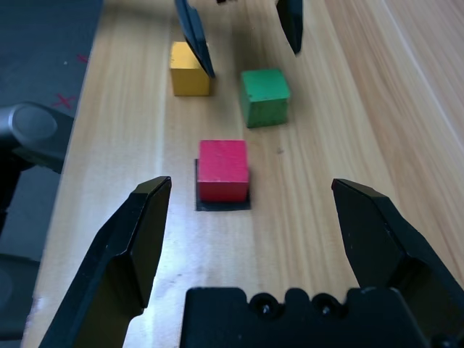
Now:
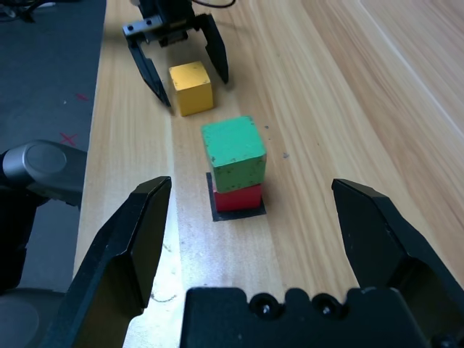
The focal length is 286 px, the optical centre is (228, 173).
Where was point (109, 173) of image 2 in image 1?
[94, 148]
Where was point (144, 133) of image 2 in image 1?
[136, 109]
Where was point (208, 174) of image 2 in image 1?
[196, 160]
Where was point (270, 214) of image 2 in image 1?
[254, 210]
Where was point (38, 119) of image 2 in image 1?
[36, 79]
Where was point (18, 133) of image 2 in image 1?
[14, 90]
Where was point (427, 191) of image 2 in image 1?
[418, 206]
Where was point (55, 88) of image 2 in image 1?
[56, 48]
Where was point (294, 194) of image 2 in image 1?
[283, 192]
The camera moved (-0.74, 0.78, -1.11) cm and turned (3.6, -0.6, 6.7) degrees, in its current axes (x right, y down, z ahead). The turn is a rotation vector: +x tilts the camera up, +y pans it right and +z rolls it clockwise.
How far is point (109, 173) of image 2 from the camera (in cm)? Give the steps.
Same point in image 1: (94, 148)
Lens distortion: small
Corrected for the turn = (94, 148) rotated by (-3.6, 0.6, -6.7) degrees = (97, 182)
Parallax in x = 97 − 109 = -12 px
Pixels from centre = 97 − 228 = -131 px
Depth = (focal length × move right − pixels from centre × move ahead) / parallax = (286 × (-0.74) − (-131) × (-1.11)) / (-12) = (-211.64 − 145.41) / (-12) = -357.05 / (-12) = 29.8 cm
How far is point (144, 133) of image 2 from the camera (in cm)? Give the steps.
Same point in image 1: (136, 109)
Lens distortion: small
Corrected for the turn = (136, 109) rotated by (-3.6, 0.6, -6.7) degrees = (135, 139)
Parallax in x = 135 − 144 = -9 px, too small to triangulate
Depth ≈ 32.2 cm
